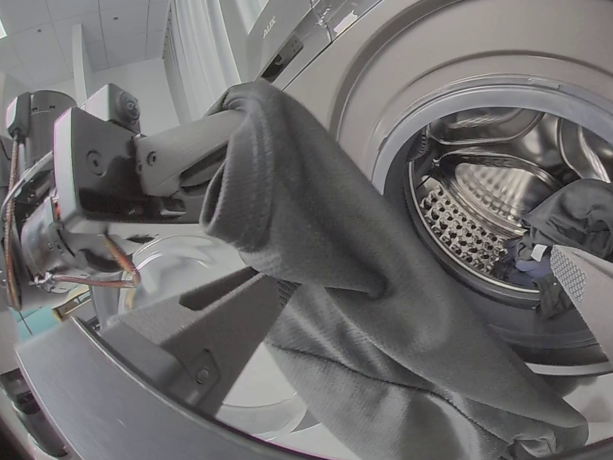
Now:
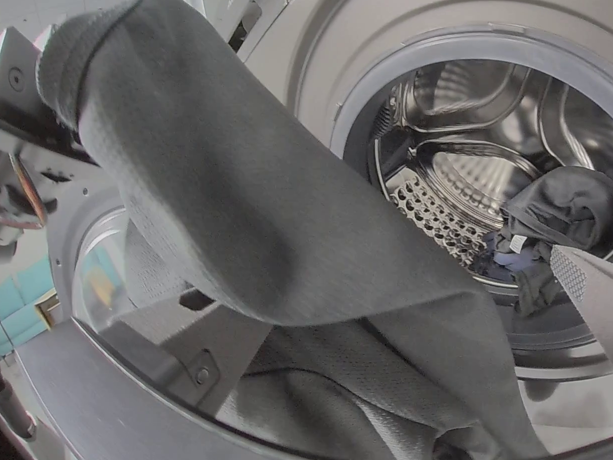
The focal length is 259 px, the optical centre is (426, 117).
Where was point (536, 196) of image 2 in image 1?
[556, 209]
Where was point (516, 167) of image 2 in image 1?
[535, 177]
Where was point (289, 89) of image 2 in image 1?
[332, 118]
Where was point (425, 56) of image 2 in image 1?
[465, 102]
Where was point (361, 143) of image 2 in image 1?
[398, 167]
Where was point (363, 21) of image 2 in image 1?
[407, 64]
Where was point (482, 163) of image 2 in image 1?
[501, 173]
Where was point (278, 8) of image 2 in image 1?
[322, 45]
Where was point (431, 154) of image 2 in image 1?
[454, 165]
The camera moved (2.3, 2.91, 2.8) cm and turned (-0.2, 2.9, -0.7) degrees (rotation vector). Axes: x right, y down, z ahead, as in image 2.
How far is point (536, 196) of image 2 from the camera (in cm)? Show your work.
Match in image 1: (556, 209)
Lens distortion: too large to triangulate
Estimated depth ~ 33.6 cm
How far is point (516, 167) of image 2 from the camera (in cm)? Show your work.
Match in image 1: (535, 177)
Lens distortion: too large to triangulate
Estimated depth ~ 46.8 cm
